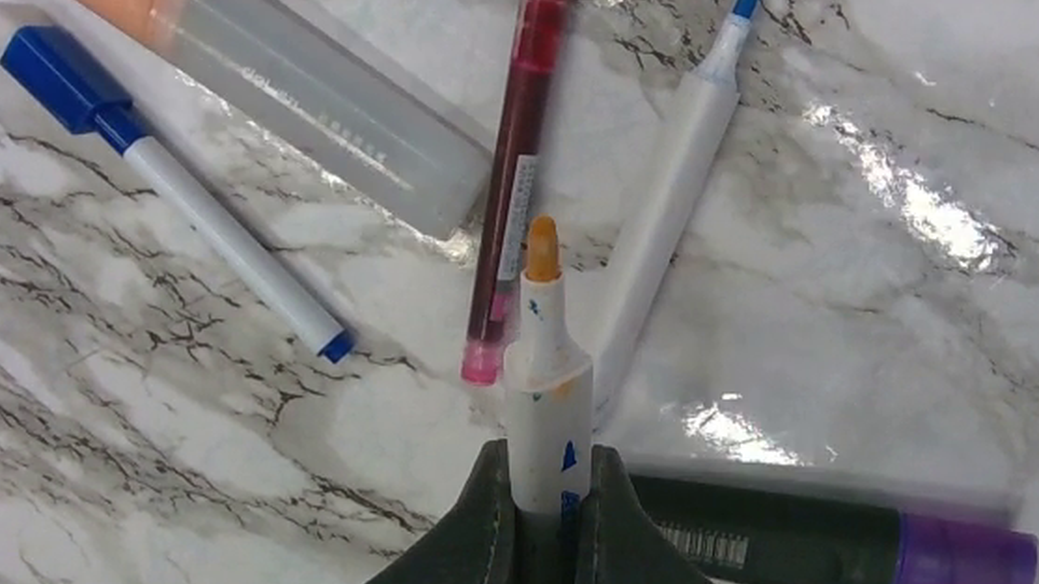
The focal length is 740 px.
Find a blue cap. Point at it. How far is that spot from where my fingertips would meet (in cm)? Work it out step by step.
Where the fingertips would meet: at (560, 463), depth ≈ 14.9 cm
Blue cap: at (45, 58), depth ≈ 17.0 cm
Ahead = object depth − fingertip depth = 17.0 − 14.9 = 2.1 cm
Right of the fingertips ≈ -12.2 cm
Down from the fingertips ≈ -9.2 cm
Straight-line distance = √(ahead² + right² + down²) = √(2.1² + (-12.2)² + (-9.2)²) = 15.4 cm
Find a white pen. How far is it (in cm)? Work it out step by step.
Location: (674, 176)
Edges: (639, 188), (692, 210)
Span in the image = √((692 − 639)² + (210 − 188)²) = 57 px
True span ≈ 1.3 cm
Distance = focal length × true span / span in the image = 740 × 1.3 / 57 = 16.9 cm
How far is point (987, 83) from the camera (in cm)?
14.8
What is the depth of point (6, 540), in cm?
25.1
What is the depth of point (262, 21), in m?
0.16
